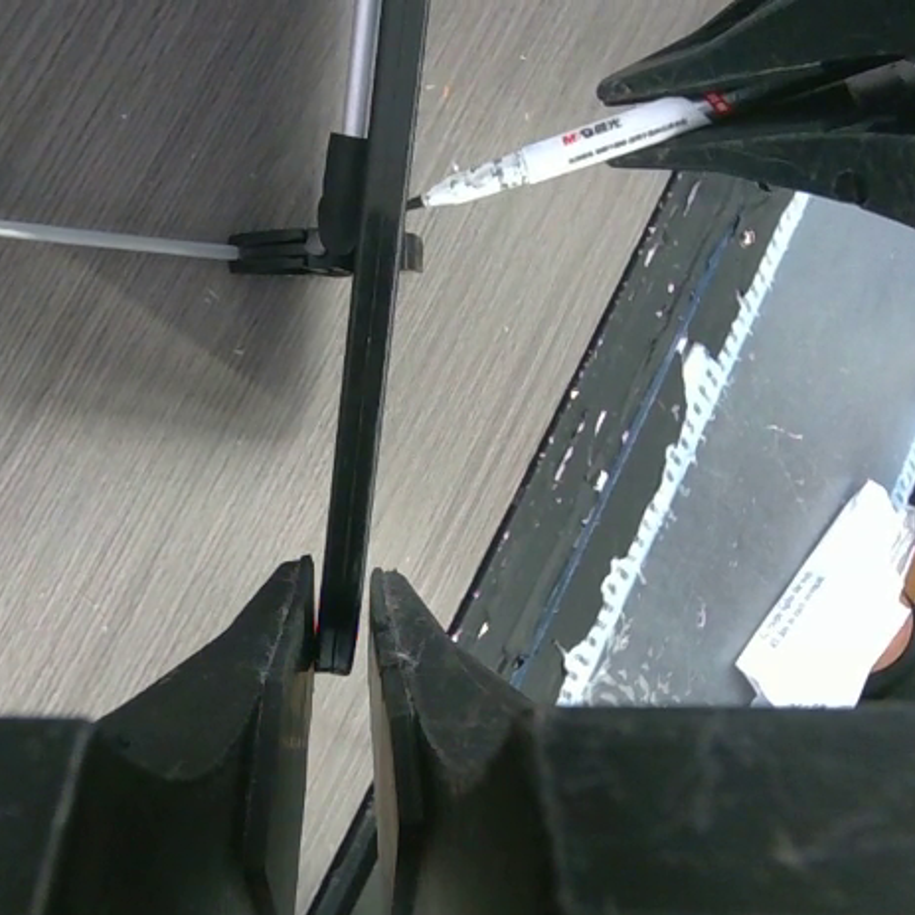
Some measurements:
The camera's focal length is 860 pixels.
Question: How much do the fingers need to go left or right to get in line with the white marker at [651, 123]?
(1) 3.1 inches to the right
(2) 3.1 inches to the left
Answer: 1

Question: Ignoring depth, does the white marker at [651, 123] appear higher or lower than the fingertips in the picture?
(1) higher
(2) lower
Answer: 1

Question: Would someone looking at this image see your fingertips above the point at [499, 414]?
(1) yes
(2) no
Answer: 2

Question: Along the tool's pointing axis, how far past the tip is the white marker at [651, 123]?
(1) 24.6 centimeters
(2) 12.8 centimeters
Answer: 2

